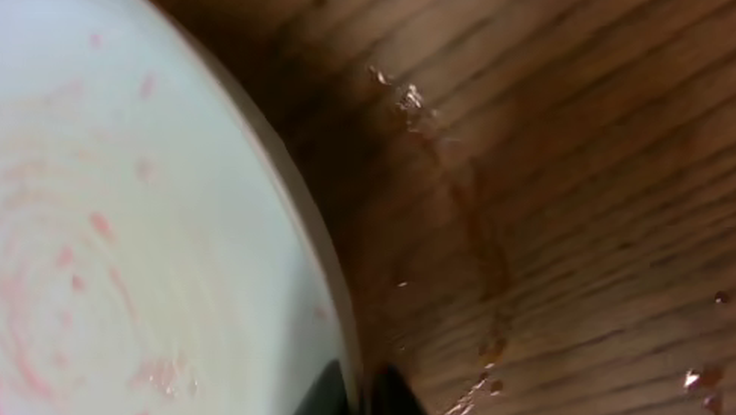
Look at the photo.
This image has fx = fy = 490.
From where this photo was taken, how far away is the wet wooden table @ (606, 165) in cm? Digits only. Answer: 12.7
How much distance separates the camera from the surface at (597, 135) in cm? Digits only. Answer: 12.6
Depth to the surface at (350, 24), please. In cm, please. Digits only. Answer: 13.2
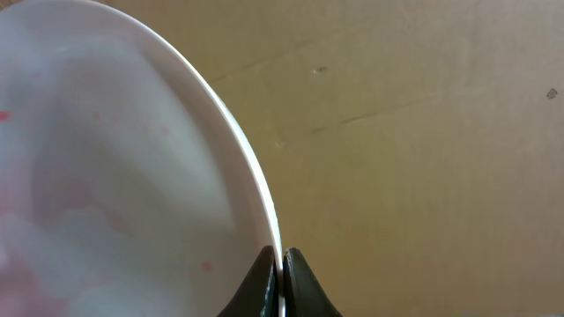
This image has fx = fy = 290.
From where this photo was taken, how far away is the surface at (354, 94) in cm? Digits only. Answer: 43.2
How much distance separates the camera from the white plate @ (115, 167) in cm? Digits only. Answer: 11.7
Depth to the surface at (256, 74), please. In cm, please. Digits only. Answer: 43.3
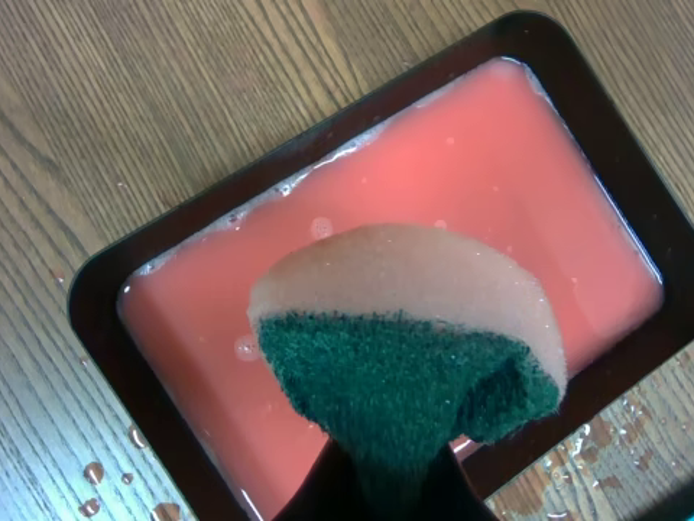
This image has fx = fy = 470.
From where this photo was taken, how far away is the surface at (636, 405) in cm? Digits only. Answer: 25.5
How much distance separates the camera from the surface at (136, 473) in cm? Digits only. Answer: 24.0
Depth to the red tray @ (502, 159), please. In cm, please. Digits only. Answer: 25.6
